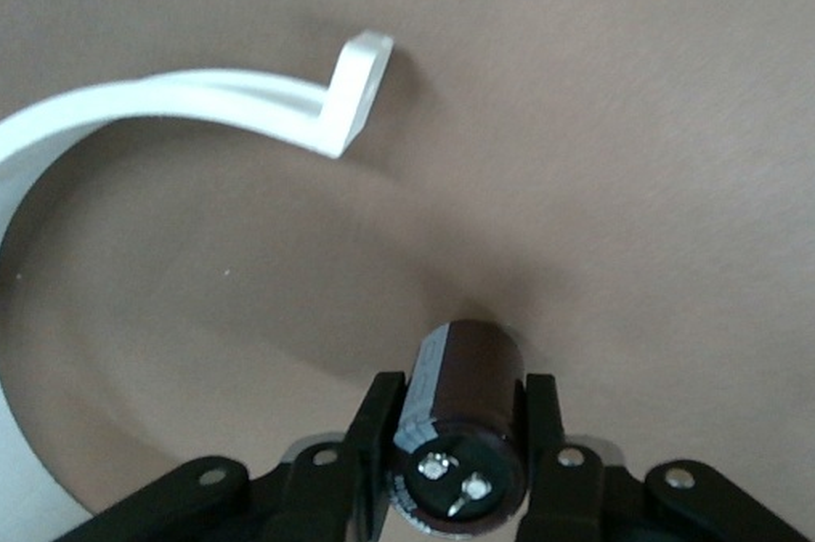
true width of the capacitor (meters) = 0.03
the capacitor longest dimension (meters) = 0.05
the capacitor observed depth (meters) = 0.12
the white curved clip distance to camera (meters) = 0.13
